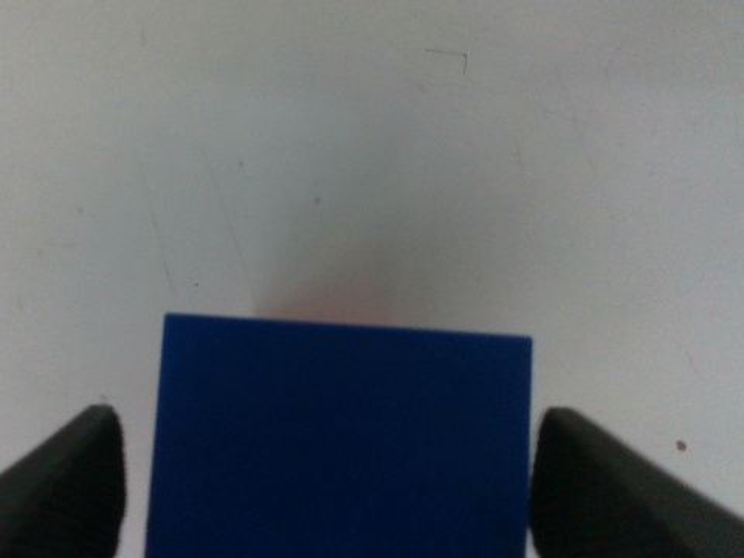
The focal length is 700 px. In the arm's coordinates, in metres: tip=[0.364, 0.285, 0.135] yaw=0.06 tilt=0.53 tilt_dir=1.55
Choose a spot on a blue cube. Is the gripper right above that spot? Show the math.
Blue cube: pixel (340, 442)
Where the gripper would land: (318, 471)
Gap right in the picture ≈ 0.002 m
Gap up in the picture ≈ 0.006 m
Picture right, in the arm's axes = (cos(yaw), sin(yaw)) = (cos(0.06), sin(0.06)) = (0.998, 0.060)
Picture up, in the arm's axes = (-sin(yaw), cos(yaw)) = (-0.060, 0.998)
Move = gap right · picture right + gap up · picture up = 0.002 · (0.998, 0.060) + 0.006 · (-0.060, 0.998) = (0.002, 0.006) m
New position = tip + move = (0.364, 0.285) + (0.002, 0.006) = (0.366, 0.291) m
Distance to move = √(0.002² + 0.006²) = 0.006 m
Lined up (within 0.02 m)? 0.006 < 0.02, so yes
